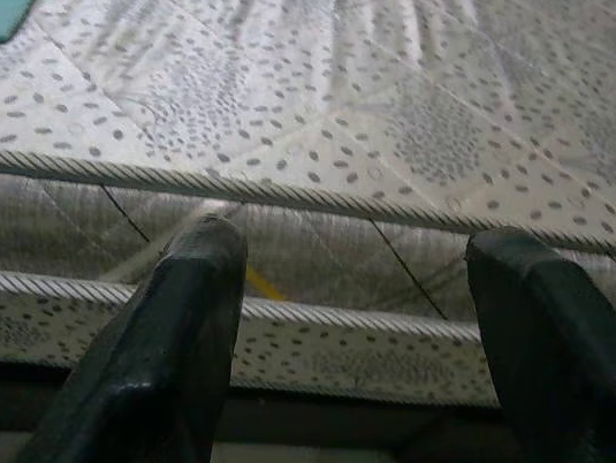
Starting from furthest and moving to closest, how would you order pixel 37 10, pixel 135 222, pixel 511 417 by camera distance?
pixel 37 10, pixel 135 222, pixel 511 417

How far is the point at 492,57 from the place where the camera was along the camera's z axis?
0.399 meters

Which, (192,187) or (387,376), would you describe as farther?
(387,376)

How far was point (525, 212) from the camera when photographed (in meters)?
0.290

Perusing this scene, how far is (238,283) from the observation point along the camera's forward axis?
91mm

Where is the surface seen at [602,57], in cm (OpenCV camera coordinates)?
(28.0, -16.6, 43.4)

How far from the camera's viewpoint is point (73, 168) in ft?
0.838

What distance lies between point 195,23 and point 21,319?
247 millimetres

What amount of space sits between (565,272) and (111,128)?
271 millimetres

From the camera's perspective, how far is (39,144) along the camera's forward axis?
26.7cm

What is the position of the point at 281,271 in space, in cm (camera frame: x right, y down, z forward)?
(-1.5, 2.3, 27.7)

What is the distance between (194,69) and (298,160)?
0.110m

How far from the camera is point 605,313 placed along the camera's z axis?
63 millimetres

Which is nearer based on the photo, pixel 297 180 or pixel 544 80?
pixel 297 180

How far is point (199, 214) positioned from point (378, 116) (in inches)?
5.65

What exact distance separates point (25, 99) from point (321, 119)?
182 mm

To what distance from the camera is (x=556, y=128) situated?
0.350 metres

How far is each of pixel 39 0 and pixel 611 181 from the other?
1.436ft

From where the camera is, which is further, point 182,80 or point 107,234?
point 182,80

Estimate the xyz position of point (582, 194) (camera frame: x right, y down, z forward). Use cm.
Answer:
(18.4, -2.5, 31.0)

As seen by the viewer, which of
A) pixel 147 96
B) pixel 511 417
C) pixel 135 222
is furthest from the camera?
pixel 147 96

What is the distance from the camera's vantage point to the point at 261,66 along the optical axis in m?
0.341

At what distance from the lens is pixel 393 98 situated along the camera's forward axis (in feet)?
1.112
